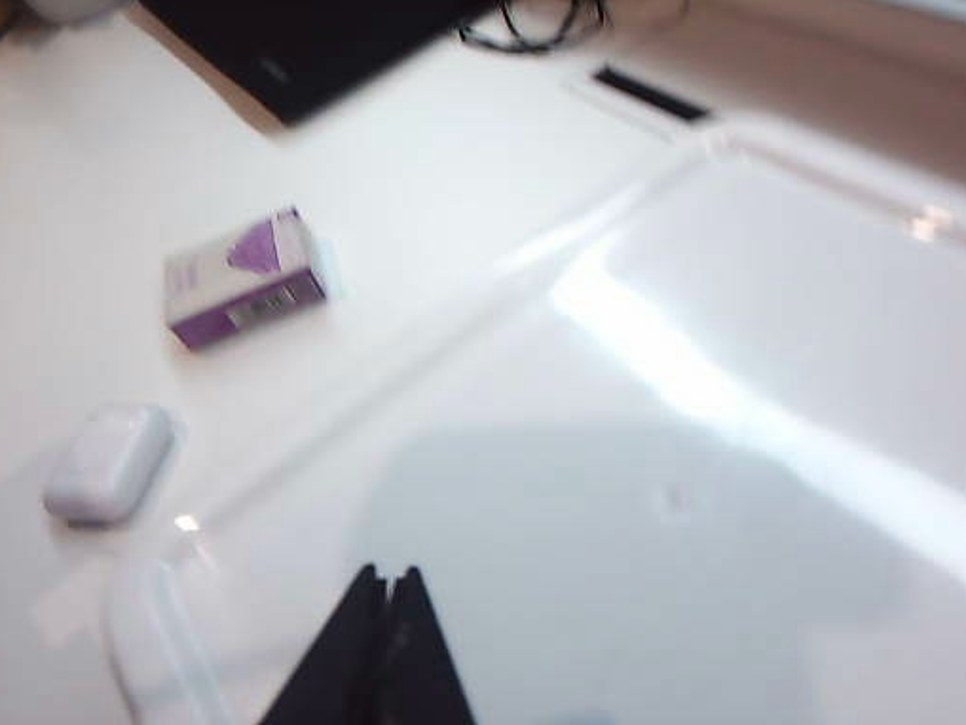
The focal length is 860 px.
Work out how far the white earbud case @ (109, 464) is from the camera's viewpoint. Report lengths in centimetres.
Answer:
37
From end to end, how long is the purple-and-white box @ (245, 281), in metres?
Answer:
0.08
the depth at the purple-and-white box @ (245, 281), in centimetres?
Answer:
42
